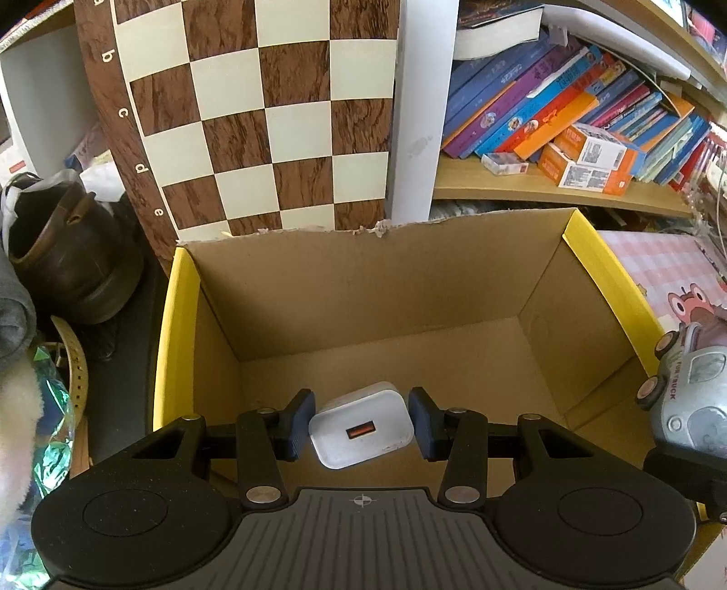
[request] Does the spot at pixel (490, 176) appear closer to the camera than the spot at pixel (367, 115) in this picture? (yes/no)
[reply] no
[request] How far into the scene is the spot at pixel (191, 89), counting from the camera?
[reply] approximately 11.1 centimetres
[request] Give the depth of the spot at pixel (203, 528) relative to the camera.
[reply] approximately 4.6 centimetres
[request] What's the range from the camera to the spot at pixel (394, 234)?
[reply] approximately 17.0 centimetres
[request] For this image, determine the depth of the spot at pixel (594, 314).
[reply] approximately 17.9 centimetres
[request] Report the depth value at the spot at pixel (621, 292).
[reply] approximately 15.3 centimetres
